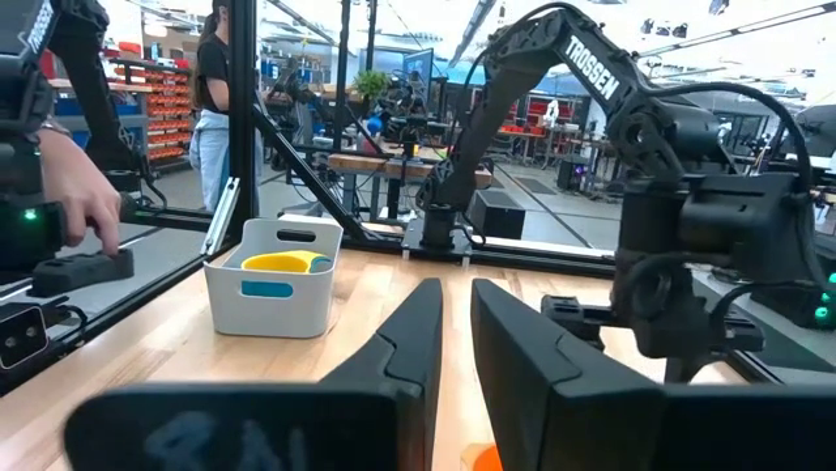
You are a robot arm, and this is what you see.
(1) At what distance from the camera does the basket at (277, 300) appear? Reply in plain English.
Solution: That's 0.435 metres.
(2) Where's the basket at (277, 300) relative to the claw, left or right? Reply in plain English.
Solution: The answer is left.
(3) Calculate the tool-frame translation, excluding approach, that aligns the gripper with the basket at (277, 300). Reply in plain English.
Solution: It's 0.156 metres left and 0.164 metres down.
